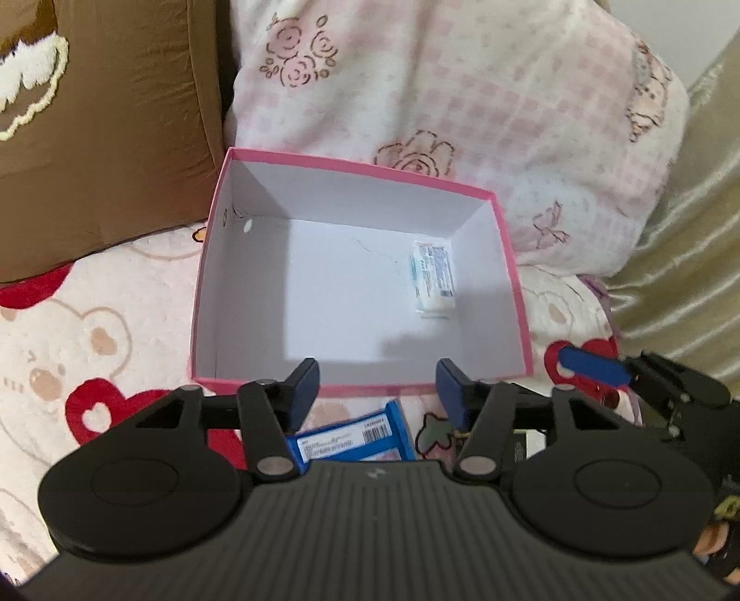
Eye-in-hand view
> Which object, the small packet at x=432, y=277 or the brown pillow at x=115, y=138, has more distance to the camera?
The small packet.
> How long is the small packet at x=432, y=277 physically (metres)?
0.096 metres.
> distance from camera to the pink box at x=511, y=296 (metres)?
0.338 metres.
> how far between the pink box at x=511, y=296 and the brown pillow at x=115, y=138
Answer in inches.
16.7 inches.
